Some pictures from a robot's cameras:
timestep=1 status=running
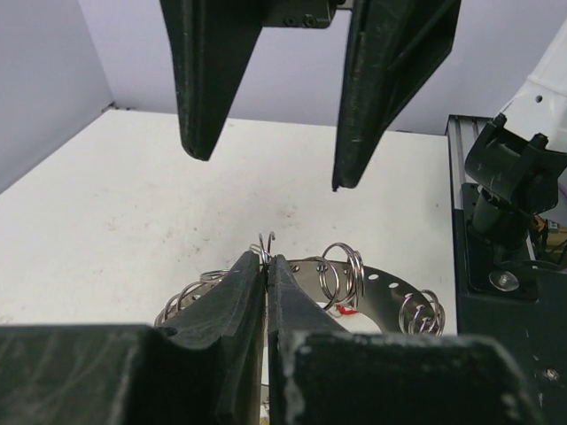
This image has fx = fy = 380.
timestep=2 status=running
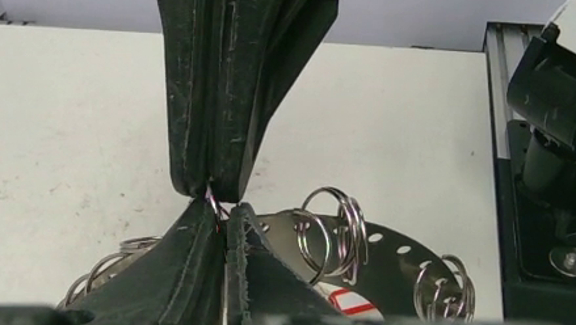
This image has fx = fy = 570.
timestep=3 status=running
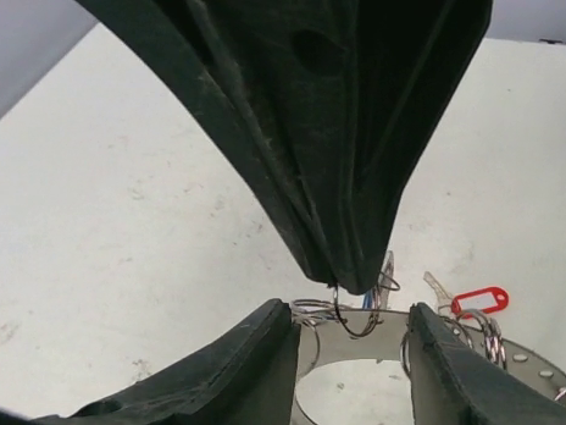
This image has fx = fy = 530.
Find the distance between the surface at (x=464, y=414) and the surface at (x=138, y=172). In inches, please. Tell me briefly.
I'd say 22.3 inches.
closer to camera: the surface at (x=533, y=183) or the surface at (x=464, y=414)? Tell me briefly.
That would be the surface at (x=464, y=414).
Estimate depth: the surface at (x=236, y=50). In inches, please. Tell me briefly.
It's 3.4 inches away.
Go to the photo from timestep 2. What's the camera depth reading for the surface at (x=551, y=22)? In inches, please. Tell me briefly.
It's 16.5 inches away.
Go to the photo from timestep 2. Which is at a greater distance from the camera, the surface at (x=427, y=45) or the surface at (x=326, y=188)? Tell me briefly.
The farther one is the surface at (x=427, y=45).
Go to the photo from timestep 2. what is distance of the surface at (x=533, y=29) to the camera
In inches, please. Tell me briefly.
Roughly 29.1 inches.
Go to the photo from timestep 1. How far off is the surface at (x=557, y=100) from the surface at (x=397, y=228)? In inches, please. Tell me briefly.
Around 8.9 inches, point to point.
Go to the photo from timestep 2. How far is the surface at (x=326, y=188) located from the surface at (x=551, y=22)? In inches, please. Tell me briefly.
About 8.6 inches.
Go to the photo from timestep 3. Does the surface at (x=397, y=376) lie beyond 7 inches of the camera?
Yes
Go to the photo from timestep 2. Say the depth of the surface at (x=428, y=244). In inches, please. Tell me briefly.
Estimated at 19.0 inches.
